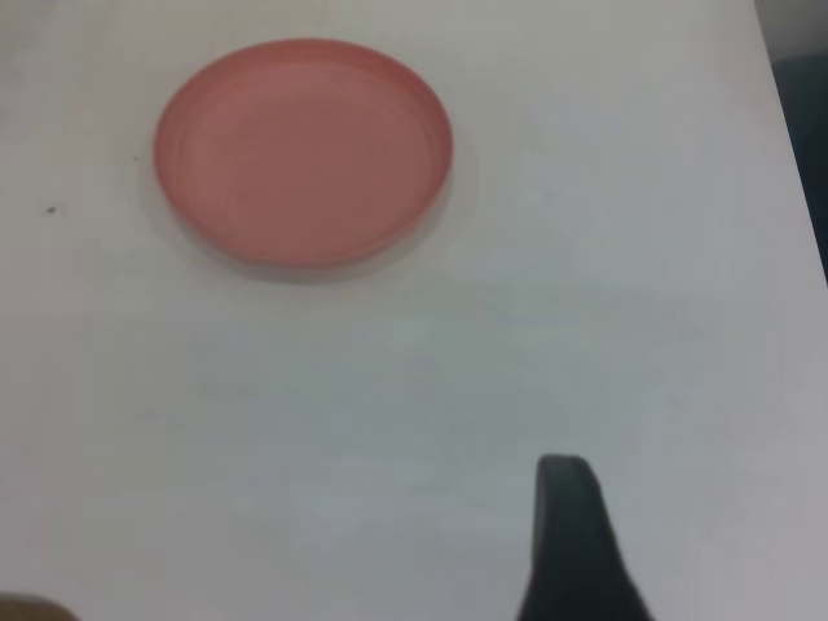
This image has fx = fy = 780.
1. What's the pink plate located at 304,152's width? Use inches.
Just about 8.0 inches.
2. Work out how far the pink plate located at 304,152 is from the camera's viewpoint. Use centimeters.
Roughly 55.5 centimeters from the viewpoint.
